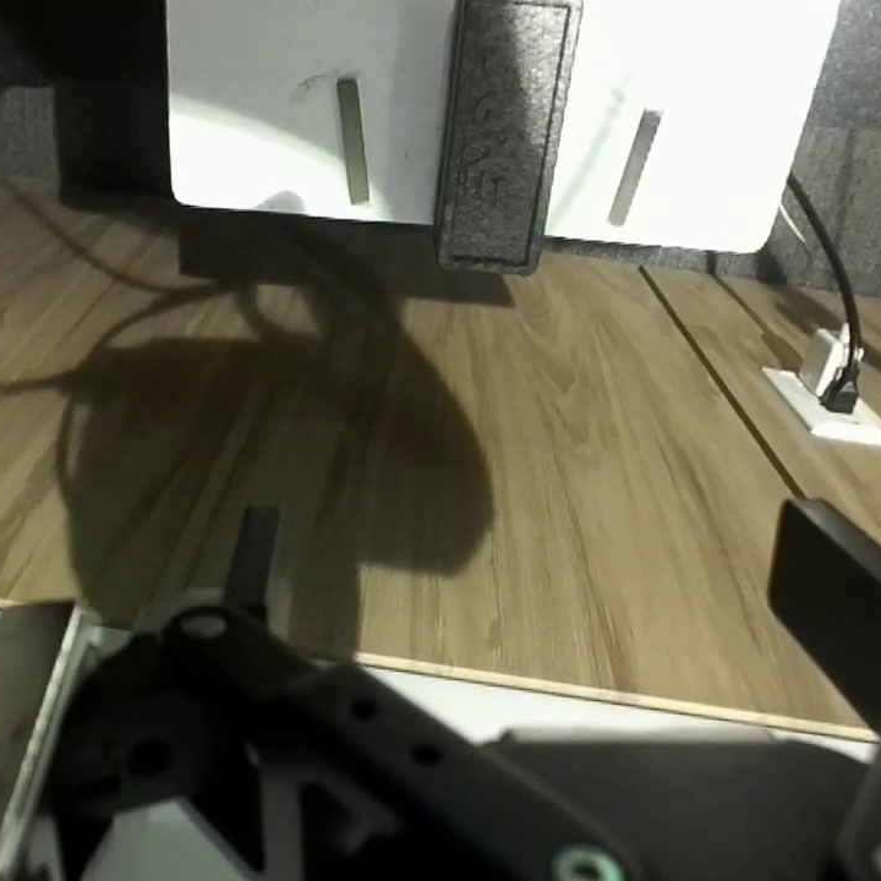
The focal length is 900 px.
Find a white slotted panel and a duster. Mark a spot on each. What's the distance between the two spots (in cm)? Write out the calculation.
White slotted panel: pixel (695, 74), depth ≈ 40.4 cm
Duster: pixel (504, 146), depth ≈ 41.0 cm
Offset across the image ≈ 9.0 cm
Depth offset = 41.0 − 40.4 = 0.6 cm
Distance = √(offset across the image² + depth offset²) = √(9.0² + 0.6²) = 9.0 cm
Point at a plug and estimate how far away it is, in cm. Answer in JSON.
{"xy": [824, 359], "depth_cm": 84.2}
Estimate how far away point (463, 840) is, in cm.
7.2
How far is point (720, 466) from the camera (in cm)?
71.4
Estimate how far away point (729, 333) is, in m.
1.018
